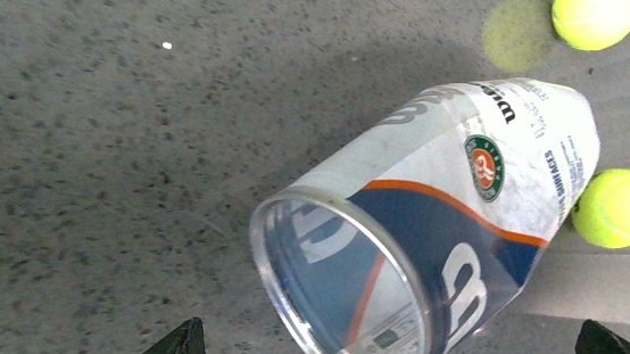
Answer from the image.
If this photo were cropped to just its right half, would most of the fuzzy yellow ball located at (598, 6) survive the crop?
A) yes
B) no
Answer:
A)
After a vertical cut through the gripper's center, which piece, right or left, should I keep to hold on to the fuzzy yellow ball?
A) right
B) left
Answer:
A)
